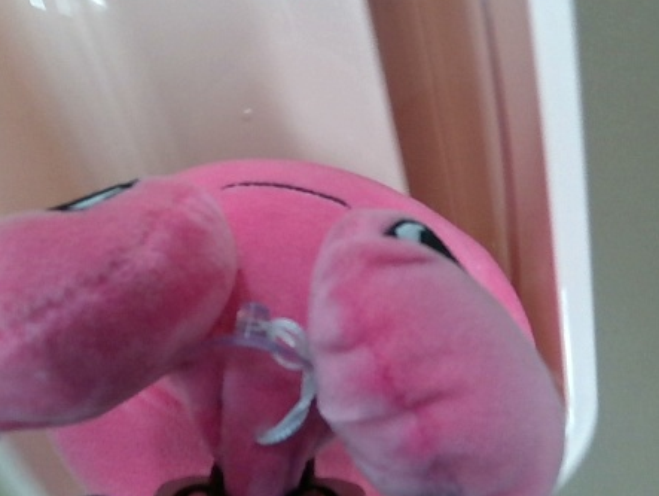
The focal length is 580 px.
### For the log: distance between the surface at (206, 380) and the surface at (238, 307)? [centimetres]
1.6 centimetres

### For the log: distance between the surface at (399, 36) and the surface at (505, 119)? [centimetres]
7.0 centimetres

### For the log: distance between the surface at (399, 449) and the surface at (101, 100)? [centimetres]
25.9 centimetres

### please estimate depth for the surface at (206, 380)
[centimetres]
11.8 centimetres

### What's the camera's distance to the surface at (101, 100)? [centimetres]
28.6 centimetres

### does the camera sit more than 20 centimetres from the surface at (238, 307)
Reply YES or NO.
NO

